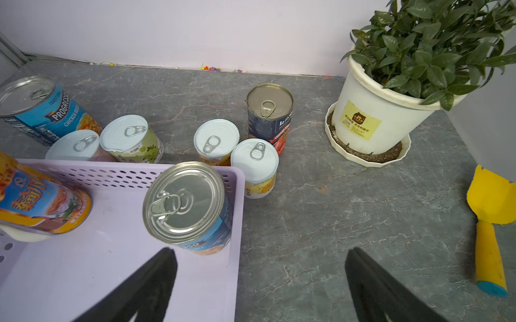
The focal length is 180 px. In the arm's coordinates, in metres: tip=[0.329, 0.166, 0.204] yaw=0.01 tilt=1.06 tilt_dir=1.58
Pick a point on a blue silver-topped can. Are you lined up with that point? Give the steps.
Blue silver-topped can: pixel (187, 205)
Where the gripper would land if lowered straight down: (259, 277)
Offset right in the picture ≈ -0.076 m
Offset up in the picture ≈ 0.055 m
Picture right, in the arm's axes = (cos(yaw), sin(yaw)) = (cos(0.01), sin(0.01)) = (1.000, 0.010)
Picture up, in the arm's axes = (-sin(yaw), cos(yaw)) = (-0.010, 1.000)
Move = offset right × picture right + offset up × picture up = -0.076 × (1.000, 0.010) + 0.055 × (-0.010, 1.000) = (-0.077, 0.054) m
Target = tip + move = (0.329, 0.166) + (-0.077, 0.054) = (0.252, 0.220) m
Distance to move = √((-0.077)² + 0.054²) = 0.094 m
Lined up (within 0.02 m)? 0.094 ≥ 0.02, so no
